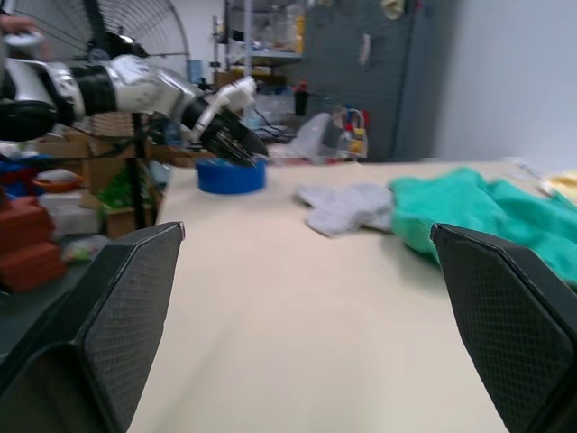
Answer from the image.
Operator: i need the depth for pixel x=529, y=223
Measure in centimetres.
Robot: approx. 39.7cm
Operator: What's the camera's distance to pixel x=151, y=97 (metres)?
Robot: approx. 0.437m
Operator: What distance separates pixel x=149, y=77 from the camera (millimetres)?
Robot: approx. 429mm
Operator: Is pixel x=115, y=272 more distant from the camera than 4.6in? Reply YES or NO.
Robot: NO
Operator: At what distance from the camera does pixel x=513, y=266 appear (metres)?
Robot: approx. 0.067m
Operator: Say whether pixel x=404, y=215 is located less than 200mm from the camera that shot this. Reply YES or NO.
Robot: NO
